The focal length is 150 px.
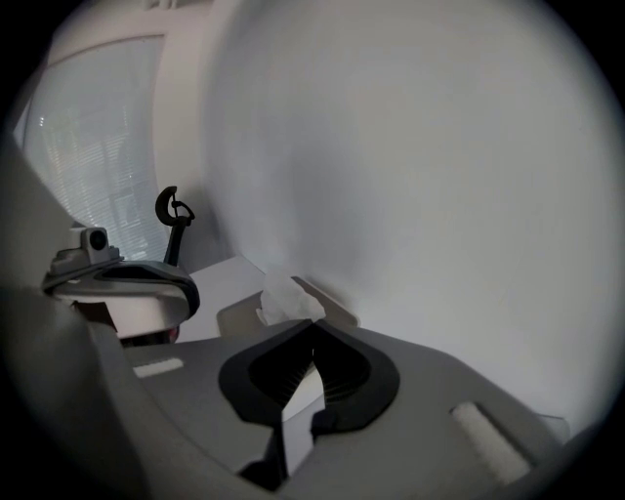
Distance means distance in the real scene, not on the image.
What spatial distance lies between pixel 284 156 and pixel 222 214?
1.648 ft

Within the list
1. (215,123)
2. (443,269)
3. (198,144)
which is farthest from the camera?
(198,144)

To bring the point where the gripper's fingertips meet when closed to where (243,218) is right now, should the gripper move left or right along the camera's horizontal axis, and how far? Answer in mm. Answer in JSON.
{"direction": "left", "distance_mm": 176}

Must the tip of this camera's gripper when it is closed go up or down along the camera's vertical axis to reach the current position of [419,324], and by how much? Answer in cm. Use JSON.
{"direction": "down", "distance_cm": 2.5}

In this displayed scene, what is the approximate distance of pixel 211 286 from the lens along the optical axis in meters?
0.331

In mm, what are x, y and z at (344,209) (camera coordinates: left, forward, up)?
(-31, 145, 39)

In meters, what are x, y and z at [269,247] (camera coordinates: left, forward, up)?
(0.093, 0.300, 0.000)

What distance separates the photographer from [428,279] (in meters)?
0.105

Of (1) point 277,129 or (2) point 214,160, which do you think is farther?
(2) point 214,160

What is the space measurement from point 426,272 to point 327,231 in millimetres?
111

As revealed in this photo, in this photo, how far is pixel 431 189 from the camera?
8.5 cm

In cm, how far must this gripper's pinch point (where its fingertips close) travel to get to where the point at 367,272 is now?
8.3

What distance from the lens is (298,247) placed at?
22.6 centimetres

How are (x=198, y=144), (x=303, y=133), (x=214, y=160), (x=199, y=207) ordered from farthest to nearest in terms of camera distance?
(x=199, y=207), (x=198, y=144), (x=214, y=160), (x=303, y=133)

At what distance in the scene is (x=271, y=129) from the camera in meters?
0.173

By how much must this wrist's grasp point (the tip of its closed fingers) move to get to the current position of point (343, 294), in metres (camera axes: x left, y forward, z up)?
(-0.047, 0.083, -0.010)

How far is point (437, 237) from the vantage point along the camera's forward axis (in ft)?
0.296

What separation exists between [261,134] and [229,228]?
0.410 meters

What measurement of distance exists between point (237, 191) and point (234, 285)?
235 millimetres

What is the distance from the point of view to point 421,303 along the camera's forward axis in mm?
114

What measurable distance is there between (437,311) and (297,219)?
19.4 cm

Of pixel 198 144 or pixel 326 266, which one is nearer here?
pixel 326 266

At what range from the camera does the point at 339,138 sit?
0.388 feet

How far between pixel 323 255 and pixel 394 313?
4.31 inches

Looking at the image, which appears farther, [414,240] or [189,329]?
[189,329]

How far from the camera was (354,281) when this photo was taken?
0.168m

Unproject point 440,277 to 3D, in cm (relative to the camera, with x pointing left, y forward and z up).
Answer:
(-10.2, 9.5, -2.4)
